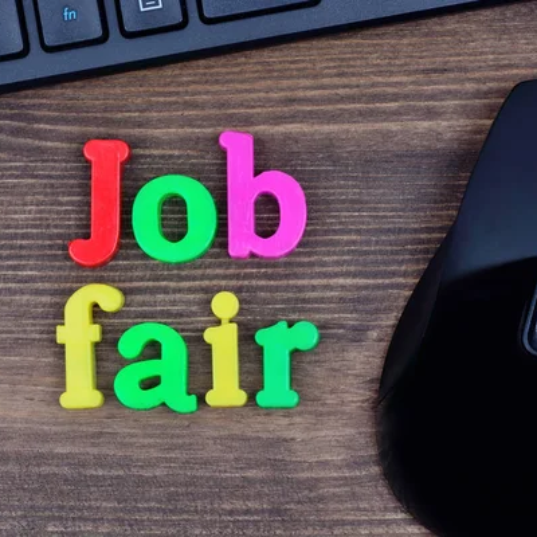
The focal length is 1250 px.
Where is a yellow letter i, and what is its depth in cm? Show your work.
Position in the image: (224, 355)
Edges: (223, 291), (226, 407)
Apparent span = sqrt((226 - 223)^2 + (407 - 291)^2) = 116 px
Physical span: about 2.7 cm
Depth = focal length * physical span / apparent span = 1250 * 2.7 / 116 = 29.1 cm
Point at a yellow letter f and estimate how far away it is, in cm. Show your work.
Position in the image: (83, 343)
Edges: (74, 408), (93, 283)
Apparent span = sqrt((93 - 74)^2 + (408 - 283)^2) = 126 px
Physical span: about 3.0 cm
Depth = focal length * physical span / apparent span = 1250 * 3.0 / 126 = 29.8 cm
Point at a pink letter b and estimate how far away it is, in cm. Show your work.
Position in the image: (250, 195)
Edges: (232, 132), (281, 257)
Apparent span = sqrt((281 - 232)^2 + (257 - 132)^2) = 134 px
Physical span: about 3.1 cm
Depth = focal length * physical span / apparent span = 1250 * 3.1 / 134 = 28.9 cm
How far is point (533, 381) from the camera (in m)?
0.27
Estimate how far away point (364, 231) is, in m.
0.29
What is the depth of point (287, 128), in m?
0.29
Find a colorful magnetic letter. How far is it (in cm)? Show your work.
Position in the image: (102, 203)
Edges: (94, 266), (112, 140)
Apparent span = sqrt((112 - 94)^2 + (266 - 140)^2) = 127 px
Physical span: about 3.0 cm
Depth = focal length * physical span / apparent span = 1250 * 3.0 / 127 = 29.5 cm
